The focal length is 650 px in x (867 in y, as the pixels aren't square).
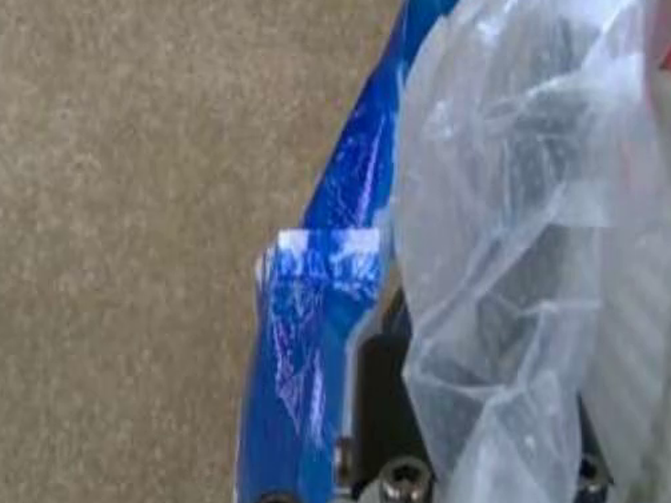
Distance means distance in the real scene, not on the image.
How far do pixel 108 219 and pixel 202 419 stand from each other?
0.106 meters

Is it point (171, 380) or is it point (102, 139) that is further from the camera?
point (102, 139)

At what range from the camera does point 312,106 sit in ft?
1.396

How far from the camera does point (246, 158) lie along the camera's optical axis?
410 millimetres

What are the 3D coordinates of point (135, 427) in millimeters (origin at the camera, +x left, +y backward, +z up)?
(105, -351, -70)

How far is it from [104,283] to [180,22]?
5.67 inches

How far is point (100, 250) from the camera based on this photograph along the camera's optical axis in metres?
0.383

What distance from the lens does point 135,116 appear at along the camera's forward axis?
0.416m

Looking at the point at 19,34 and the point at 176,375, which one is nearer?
the point at 176,375

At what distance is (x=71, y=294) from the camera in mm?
372

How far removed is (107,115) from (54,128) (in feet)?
0.101

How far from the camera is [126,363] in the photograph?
36.2 centimetres

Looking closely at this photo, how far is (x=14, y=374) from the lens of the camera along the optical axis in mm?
354

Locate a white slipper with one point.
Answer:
(670,282)

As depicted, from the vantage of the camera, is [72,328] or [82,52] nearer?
[72,328]

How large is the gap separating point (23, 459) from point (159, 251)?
0.109 meters

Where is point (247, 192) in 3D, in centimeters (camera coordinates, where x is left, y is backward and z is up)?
(5.2, -40.2, 2.6)

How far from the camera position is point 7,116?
0.409 meters
